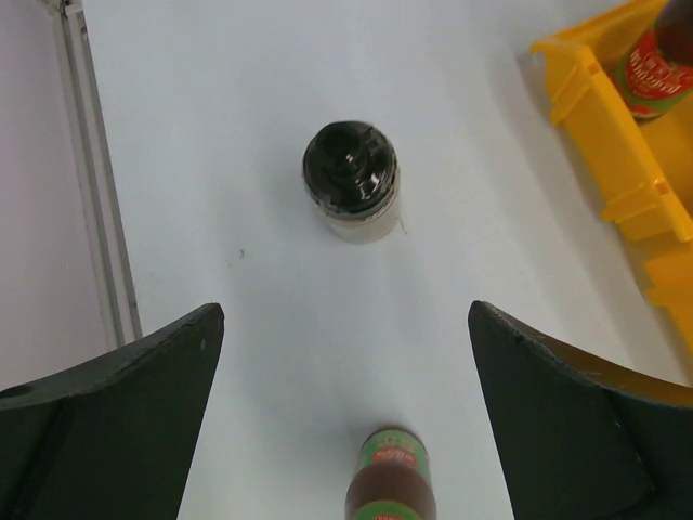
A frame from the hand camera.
Prompt: How much space is there between your fingertips and the slim sauce bottle at (391, 484)?
Response: ~0.130 m.

